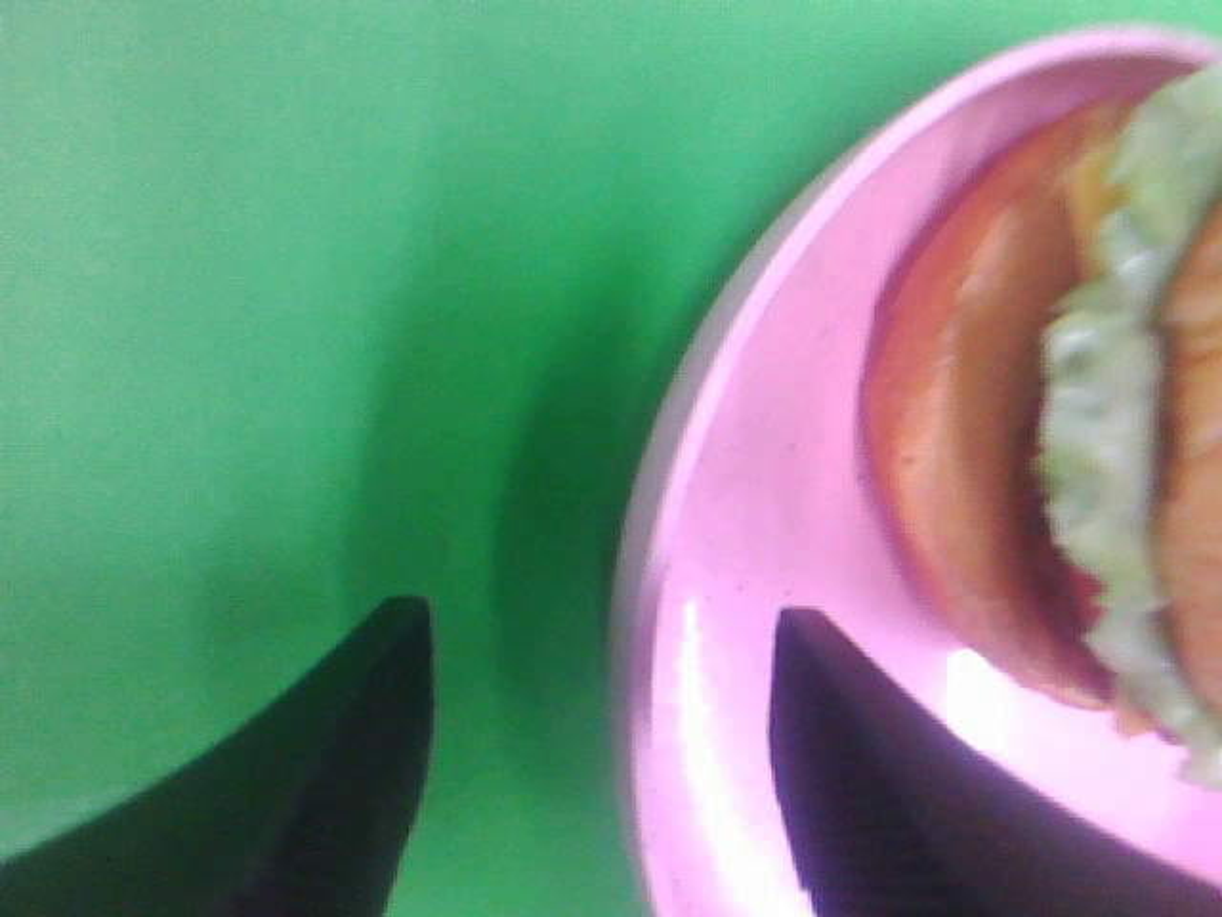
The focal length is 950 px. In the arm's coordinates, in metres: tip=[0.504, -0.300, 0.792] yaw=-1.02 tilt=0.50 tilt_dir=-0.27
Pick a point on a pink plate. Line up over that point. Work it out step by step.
Pink plate: at (736, 554)
Spot straight below the gripper: (550, 628)
Error right in the image ≈ 0.027 m
Error up in the image ≈ 0.012 m
Image right, in the arm's axes = (cos(yaw), sin(yaw)) = (cos(-1.02), sin(-1.02)) = (0.523, -0.852)
Image up, in the arm's axes = (-sin(yaw), cos(yaw)) = (0.852, 0.523)
Move = error right × image right + error up × image up = 0.027 × (0.523, -0.852) + 0.012 × (0.852, 0.523) = (0.024, -0.017) m
New position = tip + move = (0.504, -0.300) + (0.024, -0.017) = (0.528, -0.317) m
Length of the move = √(0.024² + (-0.017)²) = 0.029 m
Lined up before the move (within 0.02 m)? 0.029 ≥ 0.02, so no
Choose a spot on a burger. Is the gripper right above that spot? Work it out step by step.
Burger: at (1070, 440)
Spot straight below the gripper: (550, 628)
Error right in the image ≈ 0.063 m
Error up in the image ≈ 0.030 m
Image right, in the arm's axes = (cos(yaw), sin(yaw)) = (cos(-1.02), sin(-1.02)) = (0.523, -0.852)
Image up, in the arm's axes = (-sin(yaw), cos(yaw)) = (0.852, 0.523)
Move = error right × image right + error up × image up = 0.063 × (0.523, -0.852) + 0.030 × (0.852, 0.523) = (0.059, -0.038) m
New position = tip + move = (0.504, -0.300) + (0.059, -0.038) = (0.563, -0.338) m
Length of the move = √(0.059² + (-0.038)²) = 0.070 m
Lined up (within 0.02 m)? 0.070 ≥ 0.02, so no
